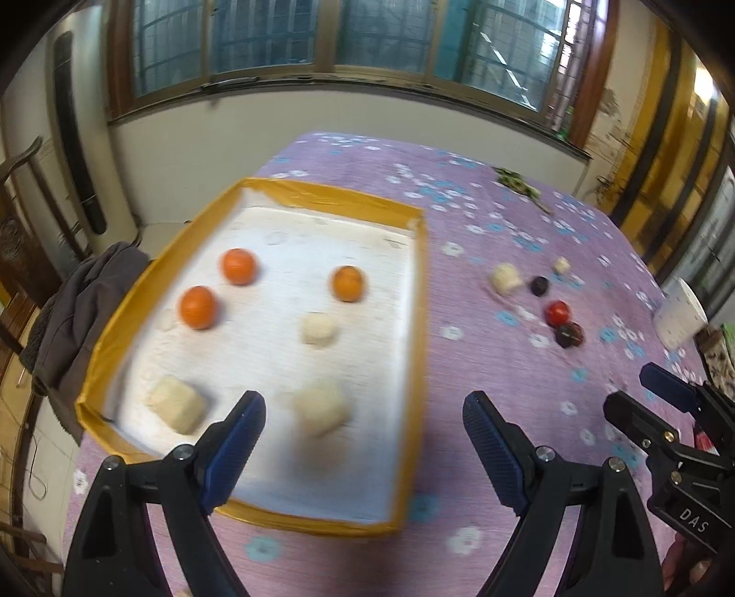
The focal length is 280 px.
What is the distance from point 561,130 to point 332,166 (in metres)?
1.35

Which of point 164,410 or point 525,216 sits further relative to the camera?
point 525,216

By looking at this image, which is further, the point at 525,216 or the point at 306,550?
the point at 525,216

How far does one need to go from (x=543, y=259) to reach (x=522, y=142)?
1.09 metres

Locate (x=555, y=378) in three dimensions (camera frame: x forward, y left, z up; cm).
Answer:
(22.4, -18.7, -6.0)

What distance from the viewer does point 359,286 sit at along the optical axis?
0.24 meters

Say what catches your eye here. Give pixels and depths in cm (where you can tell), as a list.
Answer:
- red tomato [557,312]: 25.1 cm
- grey coat [74,317]
- yellow-rimmed white tray [416,321]

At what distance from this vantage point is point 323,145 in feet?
1.66

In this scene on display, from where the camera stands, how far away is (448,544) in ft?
0.44

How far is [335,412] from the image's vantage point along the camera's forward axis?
16.1 cm

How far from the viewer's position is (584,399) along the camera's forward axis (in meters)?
0.21

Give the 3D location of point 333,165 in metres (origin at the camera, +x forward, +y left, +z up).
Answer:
(0.440, 0.050, 0.263)

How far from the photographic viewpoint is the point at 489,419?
8.7cm

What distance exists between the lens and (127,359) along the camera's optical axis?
0.17 m

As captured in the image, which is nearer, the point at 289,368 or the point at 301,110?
the point at 289,368

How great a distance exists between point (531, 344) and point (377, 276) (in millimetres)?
172

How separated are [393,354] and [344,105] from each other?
1215 millimetres

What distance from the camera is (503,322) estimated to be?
261 mm
